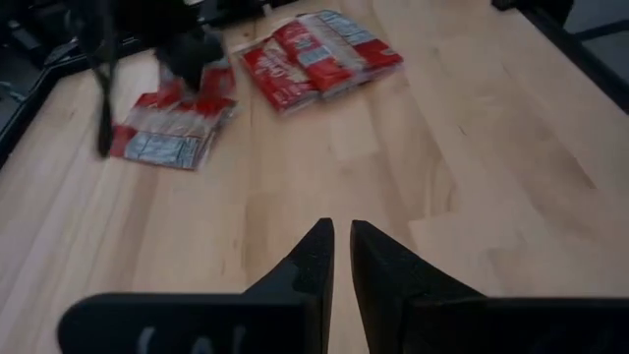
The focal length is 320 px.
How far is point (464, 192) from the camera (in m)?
0.264
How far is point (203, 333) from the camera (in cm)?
3.5
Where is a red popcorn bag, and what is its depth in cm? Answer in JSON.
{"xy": [285, 84], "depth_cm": 37.7}
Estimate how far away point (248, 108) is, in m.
0.402
